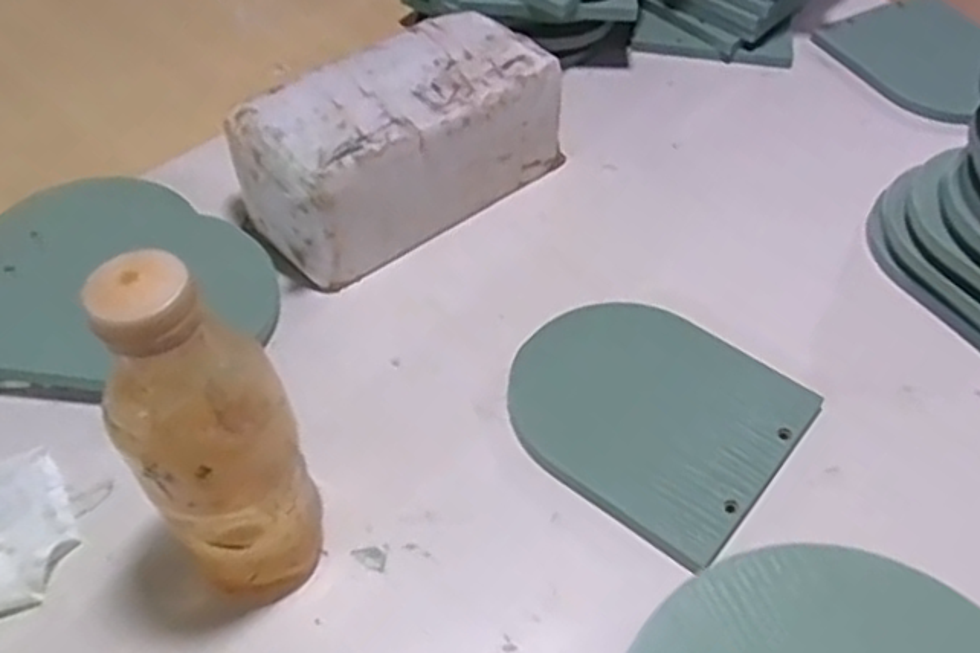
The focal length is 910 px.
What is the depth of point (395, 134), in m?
0.589
